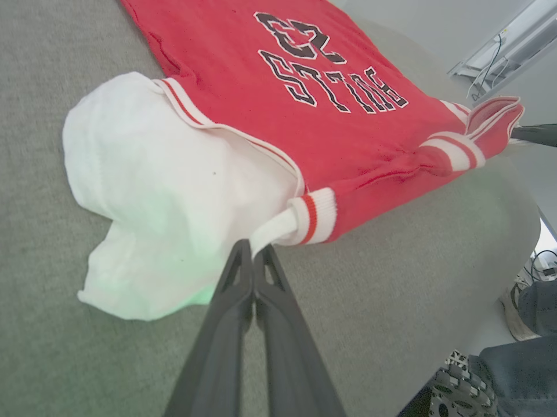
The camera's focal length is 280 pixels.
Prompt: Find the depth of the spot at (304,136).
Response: Maybe 25.4 centimetres.

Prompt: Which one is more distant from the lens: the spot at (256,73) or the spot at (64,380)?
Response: The spot at (256,73), by depth.

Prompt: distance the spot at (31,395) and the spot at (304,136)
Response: It comes to 24.1 centimetres.

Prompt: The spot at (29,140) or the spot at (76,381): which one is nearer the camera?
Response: That's the spot at (76,381).

